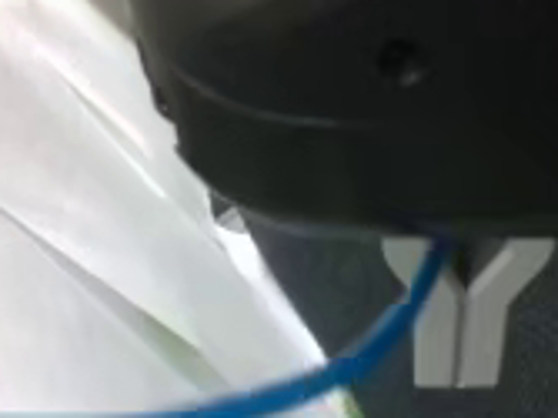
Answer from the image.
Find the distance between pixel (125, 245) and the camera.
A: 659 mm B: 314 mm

A

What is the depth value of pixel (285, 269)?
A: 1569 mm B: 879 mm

B

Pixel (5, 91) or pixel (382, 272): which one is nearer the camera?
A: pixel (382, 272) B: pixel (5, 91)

B

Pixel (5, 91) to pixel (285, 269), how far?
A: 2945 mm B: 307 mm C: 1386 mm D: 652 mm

B

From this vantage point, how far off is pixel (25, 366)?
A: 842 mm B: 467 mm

B

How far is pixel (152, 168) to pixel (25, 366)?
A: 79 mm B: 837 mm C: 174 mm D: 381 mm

D

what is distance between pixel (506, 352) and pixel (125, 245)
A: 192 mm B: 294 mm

B

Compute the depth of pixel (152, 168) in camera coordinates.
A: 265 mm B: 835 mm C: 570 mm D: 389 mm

B

